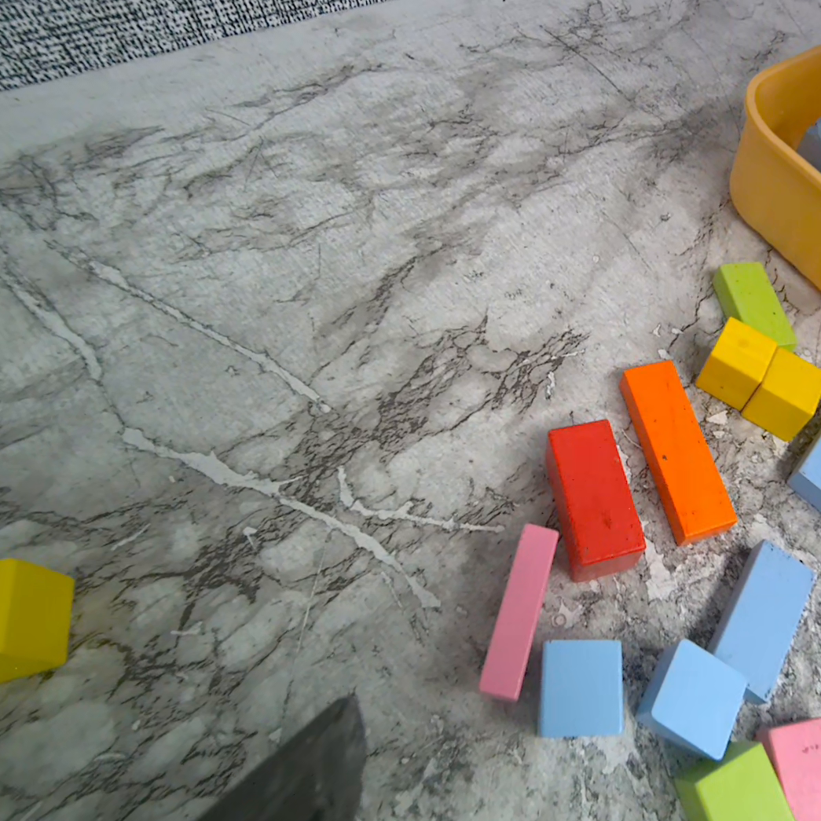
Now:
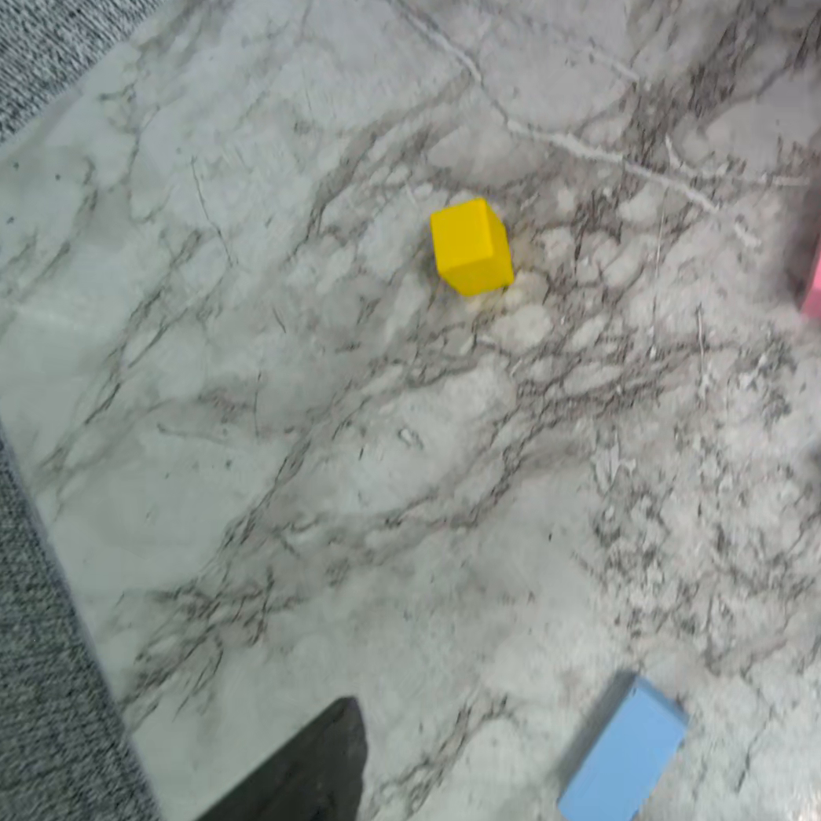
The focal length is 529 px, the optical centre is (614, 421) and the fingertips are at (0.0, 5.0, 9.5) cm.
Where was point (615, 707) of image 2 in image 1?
out of view
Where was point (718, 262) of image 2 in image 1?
[385, 628]
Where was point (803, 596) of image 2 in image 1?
out of view
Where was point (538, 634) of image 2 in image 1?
out of view
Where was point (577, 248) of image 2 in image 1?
[186, 609]
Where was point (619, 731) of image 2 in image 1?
out of view
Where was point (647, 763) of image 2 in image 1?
out of view
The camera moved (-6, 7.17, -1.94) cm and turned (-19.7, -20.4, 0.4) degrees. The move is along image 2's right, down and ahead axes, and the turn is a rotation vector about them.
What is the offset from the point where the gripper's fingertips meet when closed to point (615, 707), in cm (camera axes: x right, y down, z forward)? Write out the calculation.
Same point in image 1: out of view, so can't triangulate
Depth by eye ~ 23.8 cm
Right of the camera ~ 0.0 cm
Down from the camera ~ 12.0 cm
From the fingertips = (right, down, depth) - fingertips = (0.0, 12.0, 23.8) - (0.0, 5.0, 9.5) = (0.0, 7.0, 14.3) cm
Between the fingers? no
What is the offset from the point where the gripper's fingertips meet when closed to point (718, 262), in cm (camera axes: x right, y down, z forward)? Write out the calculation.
Same point in image 1: (385, 628)
Lens distortion: small, but non-square pixels can throw off triangulation
Depth by eye ~ 26.0 cm
Right of the camera ~ 5.1 cm
Down from the camera ~ -7.4 cm
From the fingertips = (right, down, depth) - fingertips = (5.1, -7.4, 26.0) - (0.0, 5.0, 9.5) = (5.1, -12.4, 16.5) cm
Between the fingers? no
